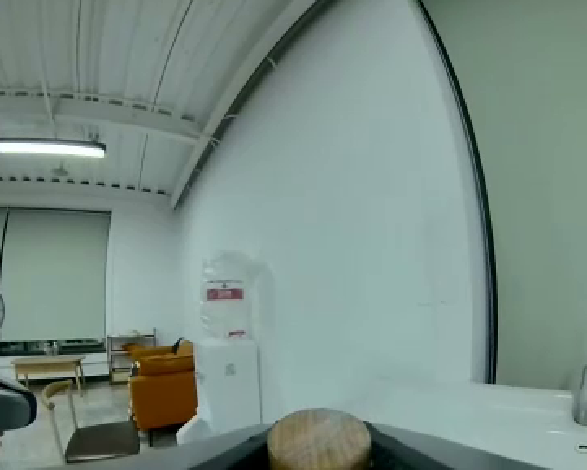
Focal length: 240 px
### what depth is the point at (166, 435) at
The camera is separated from the point at (166, 435) by 144.3 cm.

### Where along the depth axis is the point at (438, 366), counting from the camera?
The camera is separated from the point at (438, 366) by 48.1 cm.

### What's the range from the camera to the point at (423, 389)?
The camera is separated from the point at (423, 389) by 47.9 cm.

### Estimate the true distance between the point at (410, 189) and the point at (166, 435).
distance from the point at (410, 189) to the point at (166, 435) is roughly 230.5 cm

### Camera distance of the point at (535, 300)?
Measured from the camera, the point at (535, 300) is 44.8 cm away.

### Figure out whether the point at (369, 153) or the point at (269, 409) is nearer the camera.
Between the point at (269, 409) and the point at (369, 153), the lens is nearest to the point at (369, 153).

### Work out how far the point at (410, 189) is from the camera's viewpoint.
In camera coordinates, the point at (410, 189) has a depth of 67.8 cm.

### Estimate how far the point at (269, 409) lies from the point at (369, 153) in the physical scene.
A string stretched from the point at (369, 153) to the point at (269, 409) would measure 125.9 cm.

